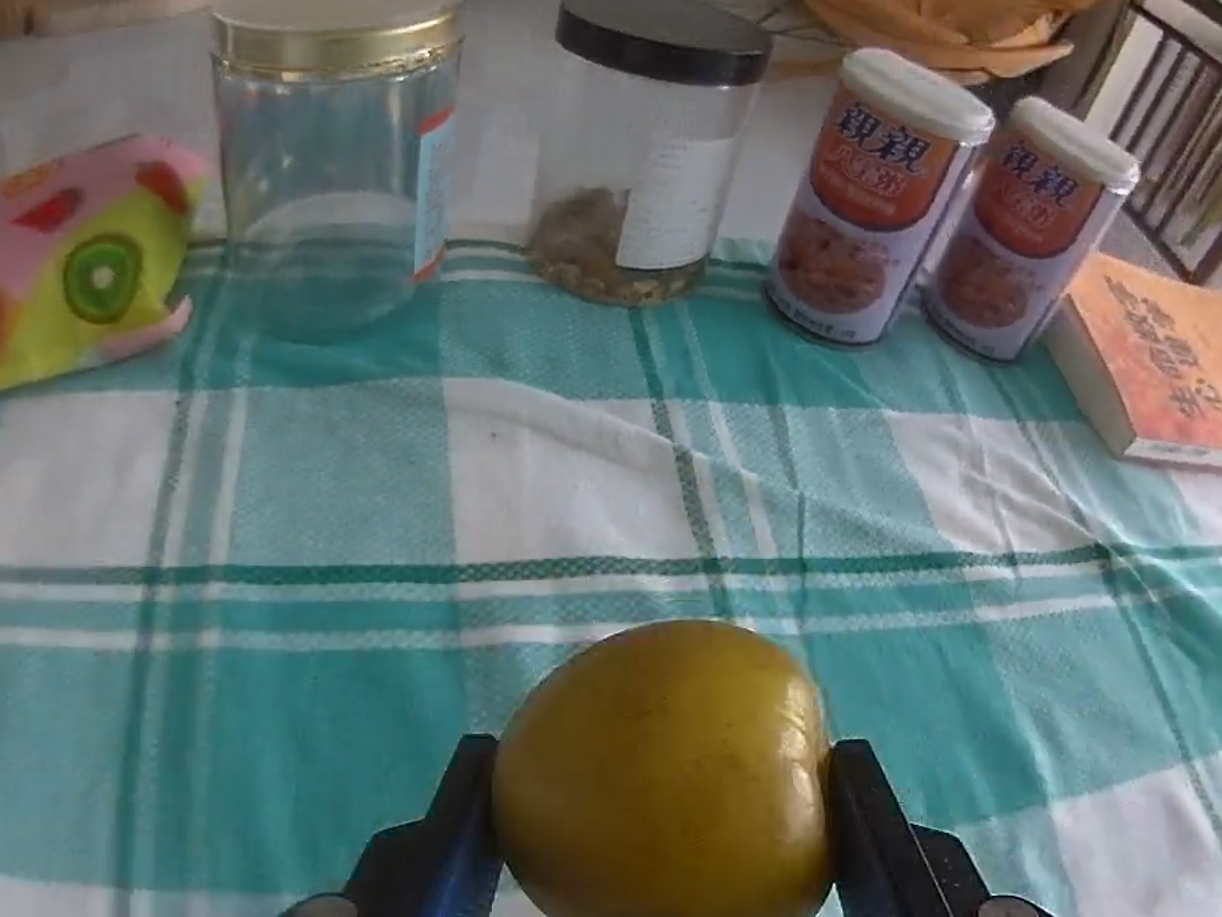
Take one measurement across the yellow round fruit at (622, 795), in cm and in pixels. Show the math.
Real span ≈ 4.2 cm
Edge pixels: (494, 799), (821, 790)
Span in pixels = √((821 - 494)² + (799 - 790)²) = 327 px
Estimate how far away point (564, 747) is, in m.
0.101
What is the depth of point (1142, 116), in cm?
169.7
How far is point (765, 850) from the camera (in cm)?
9.4
